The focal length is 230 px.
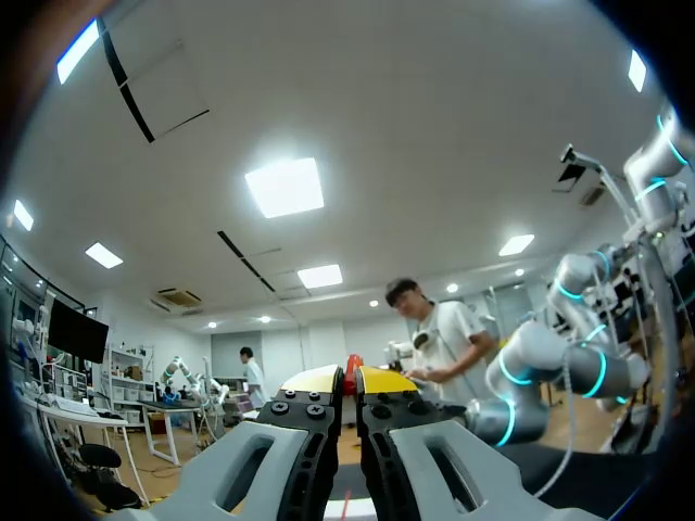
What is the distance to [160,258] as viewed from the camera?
223.1cm

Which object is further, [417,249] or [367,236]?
[417,249]

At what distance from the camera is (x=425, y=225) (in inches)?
106.33

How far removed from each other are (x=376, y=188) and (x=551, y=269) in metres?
6.060

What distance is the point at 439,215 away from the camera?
100.84 inches

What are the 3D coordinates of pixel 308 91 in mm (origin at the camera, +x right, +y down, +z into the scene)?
(-277, -1116, 1119)

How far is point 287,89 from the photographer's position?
107.4 cm

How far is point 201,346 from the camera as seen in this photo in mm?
4925

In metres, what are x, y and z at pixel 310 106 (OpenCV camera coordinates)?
(-0.282, -1.065, 1.227)

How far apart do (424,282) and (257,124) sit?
3769mm

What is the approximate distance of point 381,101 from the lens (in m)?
1.252

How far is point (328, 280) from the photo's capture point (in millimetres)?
3591

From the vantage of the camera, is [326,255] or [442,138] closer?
[442,138]

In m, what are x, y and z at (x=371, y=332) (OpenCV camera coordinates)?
(0.428, 1.447, 5.024)

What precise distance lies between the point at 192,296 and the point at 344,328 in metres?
3.315

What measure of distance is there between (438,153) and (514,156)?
3.030ft

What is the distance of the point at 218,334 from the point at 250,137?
5592 millimetres

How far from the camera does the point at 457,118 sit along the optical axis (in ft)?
4.539

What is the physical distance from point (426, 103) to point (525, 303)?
18.274 feet

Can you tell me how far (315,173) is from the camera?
5.724 feet

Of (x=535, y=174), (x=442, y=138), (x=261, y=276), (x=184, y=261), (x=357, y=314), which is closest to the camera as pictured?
(x=442, y=138)

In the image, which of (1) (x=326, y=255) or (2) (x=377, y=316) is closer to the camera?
(1) (x=326, y=255)

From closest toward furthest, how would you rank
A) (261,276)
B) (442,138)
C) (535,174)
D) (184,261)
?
(442,138) → (535,174) → (184,261) → (261,276)
